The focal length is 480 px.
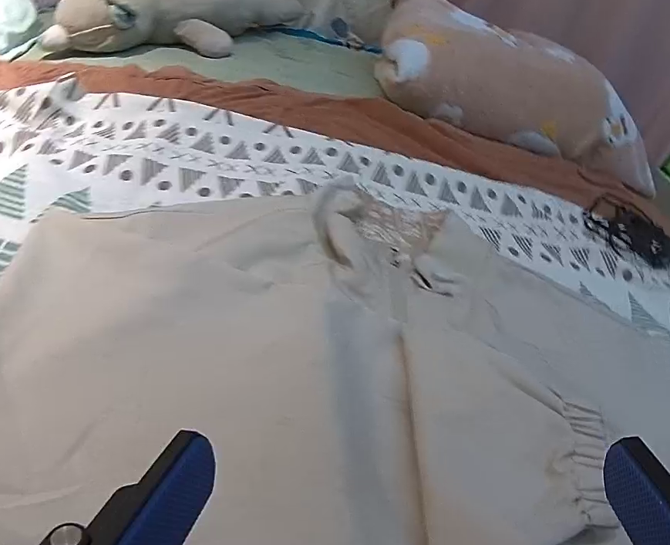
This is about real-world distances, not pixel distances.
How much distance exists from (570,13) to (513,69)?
624mm

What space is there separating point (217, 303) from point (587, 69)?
92.0 cm

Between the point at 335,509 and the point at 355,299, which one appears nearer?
the point at 335,509

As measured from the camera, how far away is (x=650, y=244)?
625mm

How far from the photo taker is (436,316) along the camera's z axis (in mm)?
386

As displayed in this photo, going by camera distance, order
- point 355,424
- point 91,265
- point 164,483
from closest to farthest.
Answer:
point 164,483 < point 355,424 < point 91,265

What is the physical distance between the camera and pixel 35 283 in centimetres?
30.2

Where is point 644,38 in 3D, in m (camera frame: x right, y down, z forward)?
(0.940, -0.768, 1.136)

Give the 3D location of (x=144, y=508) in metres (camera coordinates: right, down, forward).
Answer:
(-0.038, 0.043, 0.077)

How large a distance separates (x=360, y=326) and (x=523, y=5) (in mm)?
1254

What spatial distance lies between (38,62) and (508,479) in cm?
95.1

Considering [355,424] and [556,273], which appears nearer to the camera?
[355,424]

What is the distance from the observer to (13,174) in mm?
394

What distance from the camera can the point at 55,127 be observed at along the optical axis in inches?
19.29

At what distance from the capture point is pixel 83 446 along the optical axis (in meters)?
0.221

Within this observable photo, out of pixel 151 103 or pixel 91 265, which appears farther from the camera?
pixel 151 103

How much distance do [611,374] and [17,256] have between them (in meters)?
0.514

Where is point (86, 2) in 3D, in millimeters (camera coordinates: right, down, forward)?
(-495, -518, 719)

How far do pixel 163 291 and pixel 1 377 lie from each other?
13.4cm

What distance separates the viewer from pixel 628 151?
83.1cm

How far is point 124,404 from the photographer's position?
250 millimetres

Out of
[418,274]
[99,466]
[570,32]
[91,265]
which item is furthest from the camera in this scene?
[570,32]

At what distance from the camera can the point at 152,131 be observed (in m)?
0.522
